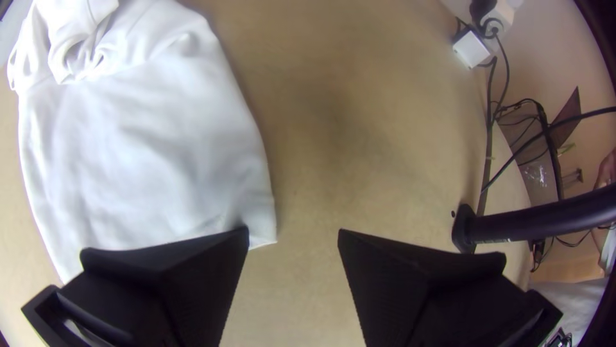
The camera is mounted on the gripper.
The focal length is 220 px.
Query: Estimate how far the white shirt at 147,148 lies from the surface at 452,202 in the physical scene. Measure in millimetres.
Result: The distance is about 261 millimetres.
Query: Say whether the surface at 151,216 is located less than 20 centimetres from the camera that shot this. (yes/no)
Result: Yes.
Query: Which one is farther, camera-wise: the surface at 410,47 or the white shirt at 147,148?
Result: I think the surface at 410,47.
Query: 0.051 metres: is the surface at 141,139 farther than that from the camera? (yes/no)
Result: Yes.
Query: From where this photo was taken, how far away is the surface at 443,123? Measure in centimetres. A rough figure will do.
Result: 20 centimetres from the camera.
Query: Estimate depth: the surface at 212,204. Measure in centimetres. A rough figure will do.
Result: 12 centimetres, roughly.
